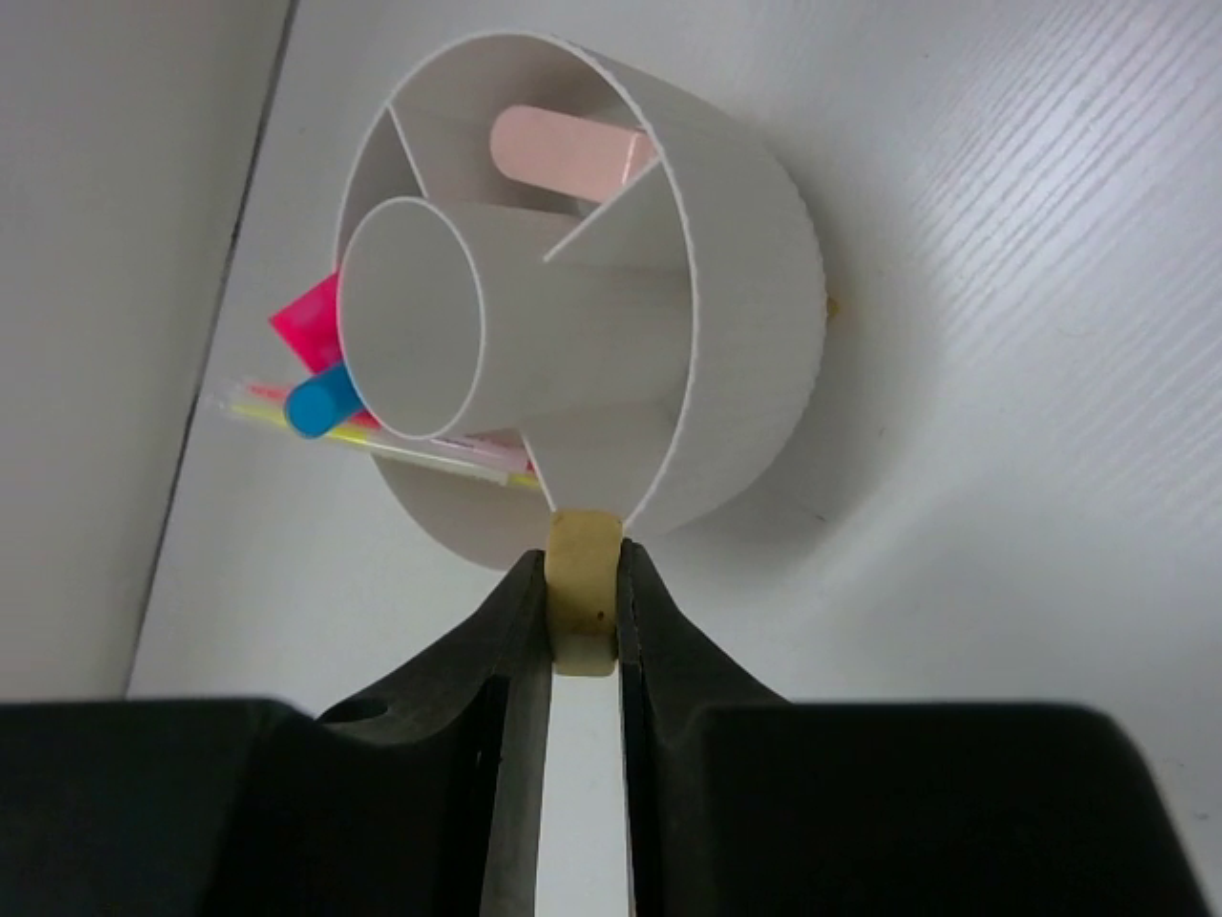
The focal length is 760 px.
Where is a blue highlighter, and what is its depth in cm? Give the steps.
Location: (325, 400)
Endpoints: (289, 421), (353, 387)
Span in pixels = sqrt((353 - 289)^2 + (421 - 387)^2) = 72 px
Physical span ≈ 2.2 cm
Distance from the camera = focal length * physical span / span in pixels = 760 * 2.2 / 72 = 23.2 cm
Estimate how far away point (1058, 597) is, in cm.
21.6
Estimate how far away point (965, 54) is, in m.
0.21
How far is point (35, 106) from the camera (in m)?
0.39
